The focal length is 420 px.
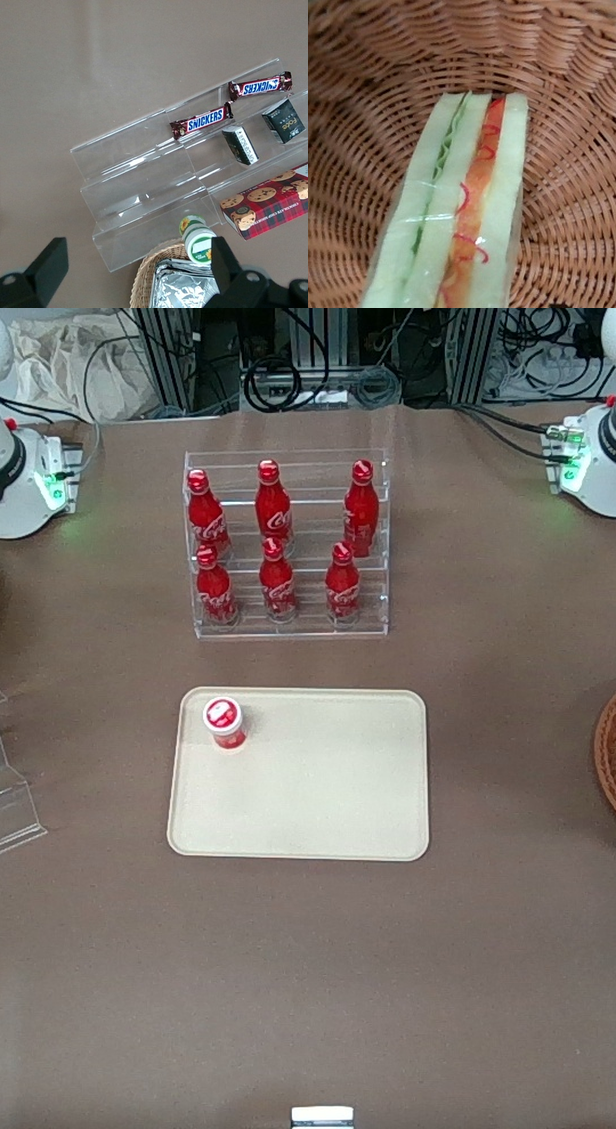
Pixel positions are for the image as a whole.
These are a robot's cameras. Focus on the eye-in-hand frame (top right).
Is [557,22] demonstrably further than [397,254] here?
Yes

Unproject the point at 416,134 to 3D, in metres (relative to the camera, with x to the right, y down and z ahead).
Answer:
(-0.025, -0.011, 0.233)

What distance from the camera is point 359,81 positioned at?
23.4 cm

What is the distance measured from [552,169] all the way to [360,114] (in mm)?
112

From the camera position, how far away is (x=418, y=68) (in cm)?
23.0

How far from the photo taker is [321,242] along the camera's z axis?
25.6 cm

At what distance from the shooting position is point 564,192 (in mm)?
229

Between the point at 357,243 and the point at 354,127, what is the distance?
0.069 metres

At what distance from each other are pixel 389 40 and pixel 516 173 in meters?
0.095

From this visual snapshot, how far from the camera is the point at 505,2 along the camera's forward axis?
7.22 inches

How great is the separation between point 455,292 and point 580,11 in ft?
0.405

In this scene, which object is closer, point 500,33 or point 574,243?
point 500,33

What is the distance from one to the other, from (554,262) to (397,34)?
0.150m

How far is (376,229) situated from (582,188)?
12.0cm

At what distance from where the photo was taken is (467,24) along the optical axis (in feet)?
0.660

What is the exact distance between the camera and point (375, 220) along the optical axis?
0.246 m

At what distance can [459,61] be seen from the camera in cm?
22.8

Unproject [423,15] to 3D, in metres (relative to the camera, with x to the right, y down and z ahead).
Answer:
(-0.018, -0.065, 0.197)

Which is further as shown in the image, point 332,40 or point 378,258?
point 332,40

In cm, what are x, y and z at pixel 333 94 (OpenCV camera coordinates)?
(-7.0, -3.3, 23.3)

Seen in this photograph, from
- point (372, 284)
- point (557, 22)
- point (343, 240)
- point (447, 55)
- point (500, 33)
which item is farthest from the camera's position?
point (343, 240)

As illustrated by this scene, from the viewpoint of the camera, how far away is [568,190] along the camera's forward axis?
0.227 meters

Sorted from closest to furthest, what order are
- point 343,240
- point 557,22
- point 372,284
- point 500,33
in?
point 372,284 → point 557,22 → point 500,33 → point 343,240
